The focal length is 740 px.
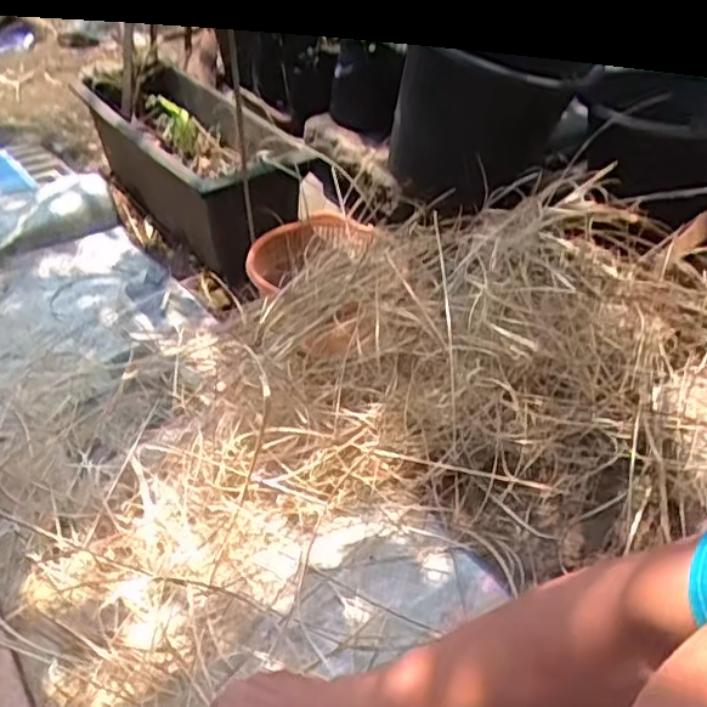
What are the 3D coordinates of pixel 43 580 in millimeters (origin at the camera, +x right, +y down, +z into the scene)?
(-370, 270, 885)

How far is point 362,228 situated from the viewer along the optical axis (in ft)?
4.090

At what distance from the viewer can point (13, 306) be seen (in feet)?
4.380

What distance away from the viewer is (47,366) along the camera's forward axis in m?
1.204

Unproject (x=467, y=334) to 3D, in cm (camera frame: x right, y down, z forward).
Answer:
(13.3, -2.2, 86.8)

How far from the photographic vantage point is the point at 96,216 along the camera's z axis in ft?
4.912

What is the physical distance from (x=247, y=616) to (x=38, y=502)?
0.353 meters

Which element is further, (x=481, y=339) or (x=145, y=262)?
(x=145, y=262)

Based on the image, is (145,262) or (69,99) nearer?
(145,262)

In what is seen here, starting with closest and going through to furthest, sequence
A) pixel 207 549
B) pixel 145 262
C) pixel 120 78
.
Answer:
pixel 207 549, pixel 145 262, pixel 120 78

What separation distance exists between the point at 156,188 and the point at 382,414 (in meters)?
0.694

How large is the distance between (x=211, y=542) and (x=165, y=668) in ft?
0.517

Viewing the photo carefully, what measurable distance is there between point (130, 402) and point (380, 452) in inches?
16.14

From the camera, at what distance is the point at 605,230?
979mm

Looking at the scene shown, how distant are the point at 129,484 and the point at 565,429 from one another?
570mm

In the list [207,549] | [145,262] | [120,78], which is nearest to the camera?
[207,549]

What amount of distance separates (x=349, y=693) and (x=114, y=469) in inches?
23.66

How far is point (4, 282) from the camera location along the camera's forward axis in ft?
4.500

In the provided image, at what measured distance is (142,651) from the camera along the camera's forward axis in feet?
2.620

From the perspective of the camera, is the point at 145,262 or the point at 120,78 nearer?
the point at 145,262

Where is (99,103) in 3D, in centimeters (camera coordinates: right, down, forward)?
(-49.0, -48.0, 142.9)

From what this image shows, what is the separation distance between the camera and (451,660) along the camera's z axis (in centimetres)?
46.5

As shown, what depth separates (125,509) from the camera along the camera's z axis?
970 mm
